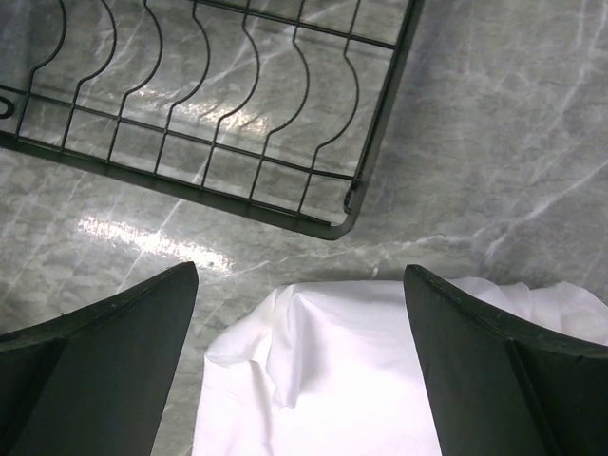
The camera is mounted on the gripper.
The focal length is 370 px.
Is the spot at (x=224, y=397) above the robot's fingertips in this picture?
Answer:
No.
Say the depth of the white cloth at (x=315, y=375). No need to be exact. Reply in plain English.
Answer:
Approximately 29 centimetres.
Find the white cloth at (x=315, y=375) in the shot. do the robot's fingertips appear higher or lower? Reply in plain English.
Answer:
In the shot, the robot's fingertips appear higher than the white cloth at (x=315, y=375).
